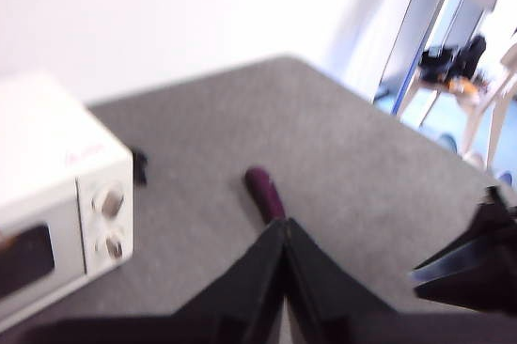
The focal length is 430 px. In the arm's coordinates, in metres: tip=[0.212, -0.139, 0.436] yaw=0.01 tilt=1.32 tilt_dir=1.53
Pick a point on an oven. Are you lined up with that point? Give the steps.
Oven: at (41, 193)
Spot straight below the gripper: below the image
Gap right in the image ≈ -0.193 m
Gap up in the image ≈ 0.225 m
Image right, in the arm's axes = (cos(yaw), sin(yaw)) = (cos(0.01), sin(0.01)) = (1.000, 0.010)
Image up, in the arm's axes = (-sin(yaw), cos(yaw)) = (-0.010, 1.000)
Move = gap right × image right + gap up × image up = -0.193 × (1.000, 0.010) + 0.225 × (-0.010, 1.000) = (-0.195, 0.223) m
Goal = tip + move = (0.212, -0.139) + (-0.195, 0.223) = (0.017, 0.084) m
Distance to move = √((-0.195)² + 0.223²) = 0.296 m
Lined up (within 0.02 m)? 0.296 ≥ 0.02, so no
